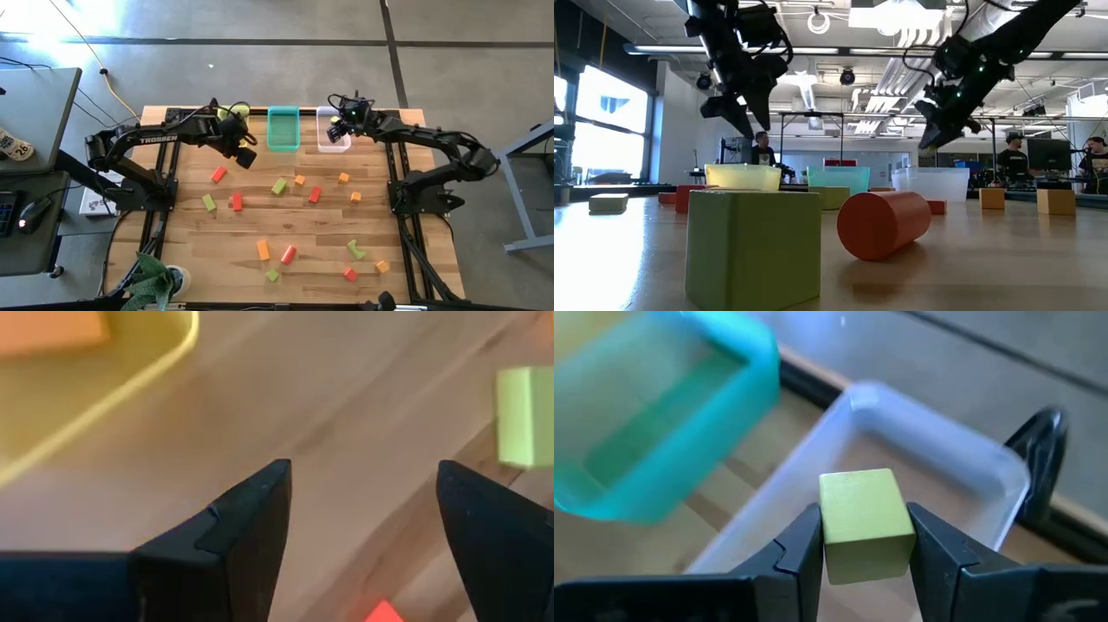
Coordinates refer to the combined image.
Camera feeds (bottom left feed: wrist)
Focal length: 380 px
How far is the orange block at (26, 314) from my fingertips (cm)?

17.0 cm

